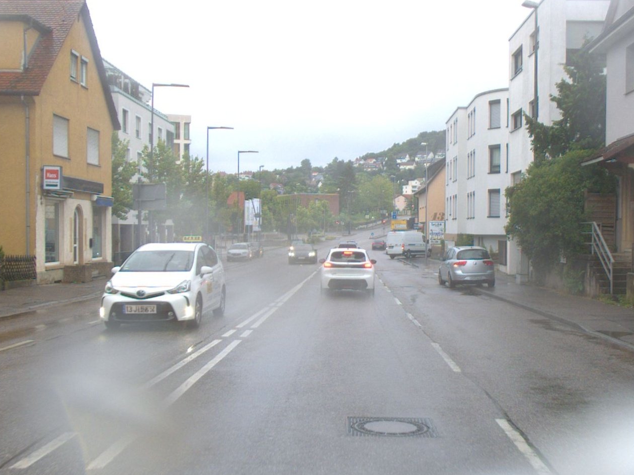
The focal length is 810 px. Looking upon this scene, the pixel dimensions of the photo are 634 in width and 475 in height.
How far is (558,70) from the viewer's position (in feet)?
107

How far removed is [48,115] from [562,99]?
18.6 meters

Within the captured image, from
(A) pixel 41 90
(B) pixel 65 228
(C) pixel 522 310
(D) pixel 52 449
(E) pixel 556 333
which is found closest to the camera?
(D) pixel 52 449

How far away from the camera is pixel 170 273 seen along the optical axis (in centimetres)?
1591

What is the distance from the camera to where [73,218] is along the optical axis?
3229 cm

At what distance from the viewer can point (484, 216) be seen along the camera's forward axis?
178ft

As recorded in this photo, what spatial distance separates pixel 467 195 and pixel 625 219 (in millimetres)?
35733

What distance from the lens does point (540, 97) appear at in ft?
112

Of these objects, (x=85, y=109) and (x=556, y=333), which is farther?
(x=85, y=109)

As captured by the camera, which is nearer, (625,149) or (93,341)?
(93,341)

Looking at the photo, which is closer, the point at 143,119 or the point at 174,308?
the point at 174,308

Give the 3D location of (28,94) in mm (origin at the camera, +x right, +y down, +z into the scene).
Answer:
(-9847, -4648, 28253)

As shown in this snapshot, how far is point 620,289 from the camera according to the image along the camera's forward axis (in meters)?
22.1

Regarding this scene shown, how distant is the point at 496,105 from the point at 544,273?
86.5 ft

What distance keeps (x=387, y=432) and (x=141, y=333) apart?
8.53 metres

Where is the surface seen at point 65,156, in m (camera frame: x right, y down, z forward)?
(-9.65, -2.97, 31.70)

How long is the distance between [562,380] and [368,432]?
3.71 metres

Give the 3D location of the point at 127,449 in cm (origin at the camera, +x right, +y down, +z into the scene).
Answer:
(-143, 153, 617)

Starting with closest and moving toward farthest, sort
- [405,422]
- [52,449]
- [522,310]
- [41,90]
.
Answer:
[52,449] → [405,422] → [522,310] → [41,90]

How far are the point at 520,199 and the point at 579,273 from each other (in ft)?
9.81

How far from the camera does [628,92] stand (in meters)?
24.8

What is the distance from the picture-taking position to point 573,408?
25.7 feet

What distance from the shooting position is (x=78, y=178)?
3295cm
